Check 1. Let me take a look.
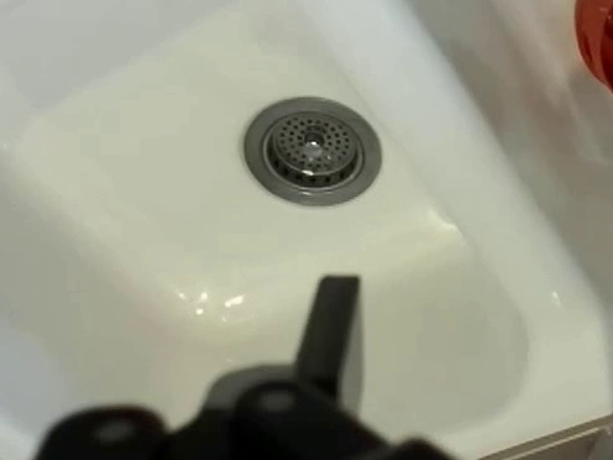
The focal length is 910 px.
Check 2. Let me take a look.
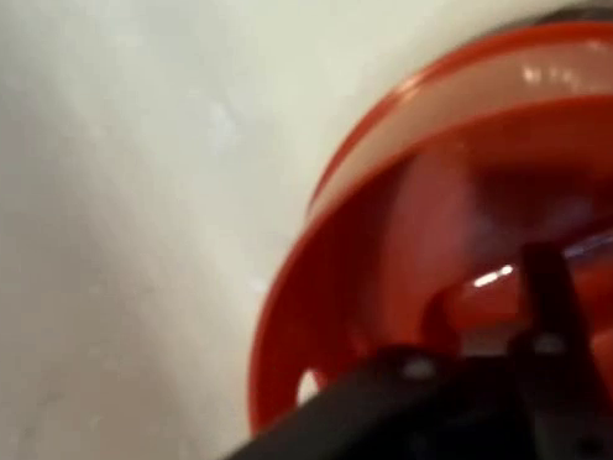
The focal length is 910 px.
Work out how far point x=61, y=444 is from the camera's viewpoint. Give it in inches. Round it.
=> 8 in
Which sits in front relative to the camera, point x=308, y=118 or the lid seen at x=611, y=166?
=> the lid seen at x=611, y=166
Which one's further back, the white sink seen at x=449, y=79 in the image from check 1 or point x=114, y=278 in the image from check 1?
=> point x=114, y=278 in the image from check 1
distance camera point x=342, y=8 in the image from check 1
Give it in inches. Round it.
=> 19 in
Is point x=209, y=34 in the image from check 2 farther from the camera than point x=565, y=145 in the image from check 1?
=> no
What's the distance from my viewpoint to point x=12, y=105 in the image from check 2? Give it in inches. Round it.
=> 8 in
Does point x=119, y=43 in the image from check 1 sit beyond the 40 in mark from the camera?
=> no
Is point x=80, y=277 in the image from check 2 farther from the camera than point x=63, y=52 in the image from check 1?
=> no
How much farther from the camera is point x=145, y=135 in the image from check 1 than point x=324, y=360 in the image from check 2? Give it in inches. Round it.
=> 22 in
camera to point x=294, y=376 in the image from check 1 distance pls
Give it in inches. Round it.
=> 5 in
